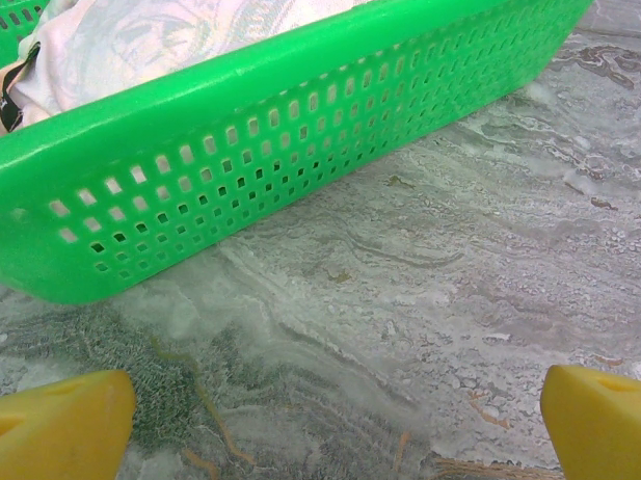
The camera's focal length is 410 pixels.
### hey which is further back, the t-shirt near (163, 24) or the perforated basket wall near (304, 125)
the t-shirt

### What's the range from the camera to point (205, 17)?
about 6.5 in

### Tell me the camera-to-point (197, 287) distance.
about 6.8 in

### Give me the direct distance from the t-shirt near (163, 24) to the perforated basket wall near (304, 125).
about 3.4 in

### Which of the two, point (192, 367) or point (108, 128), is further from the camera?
point (192, 367)

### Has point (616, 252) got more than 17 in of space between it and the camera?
no

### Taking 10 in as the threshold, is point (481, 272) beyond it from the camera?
no

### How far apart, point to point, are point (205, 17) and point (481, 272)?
about 6.1 in

